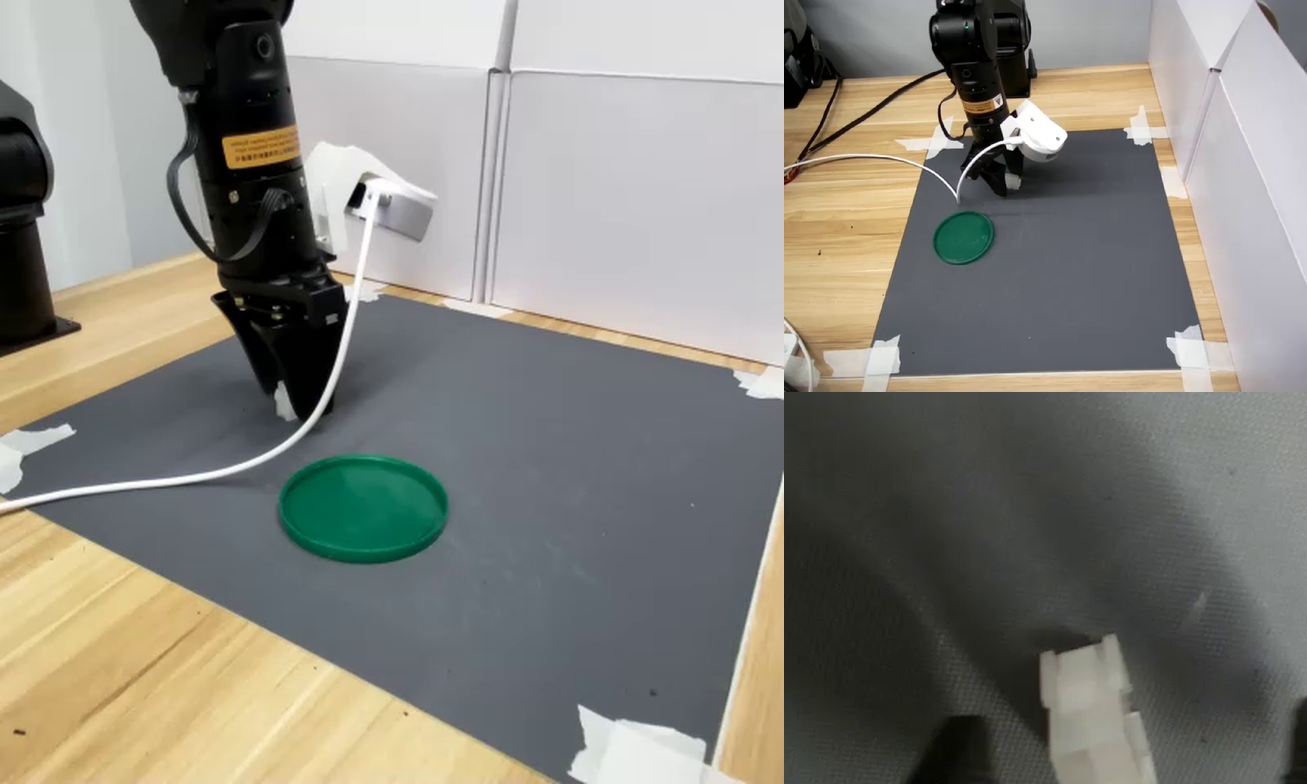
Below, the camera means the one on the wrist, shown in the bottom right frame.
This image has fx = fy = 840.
### Between the dark mat near (x=1223, y=416) and the surface at (x=1221, y=547), what's the distance?
about 2.0 centimeters

### is the surface at (x=1036, y=769) behind the dark mat near (x=1223, y=416) depth-wise
(Y/N)
Y

### Tell me how far into the scene the surface at (x=1299, y=444) sits, measured from the camera.
about 11.6 centimeters

### Estimate depth: the surface at (x=1251, y=410).
about 11.4 centimeters

### the depth at the surface at (x=1136, y=697)?
about 13.3 centimeters

### What depth would a depth sensor at the camera report for the surface at (x=1239, y=410)?
about 11.4 centimeters

### What distance is the surface at (x=930, y=597) from the camera at?
about 12.7 centimeters

### From where this photo was taken, how far away is the surface at (x=1221, y=547)?
about 12.3 centimeters

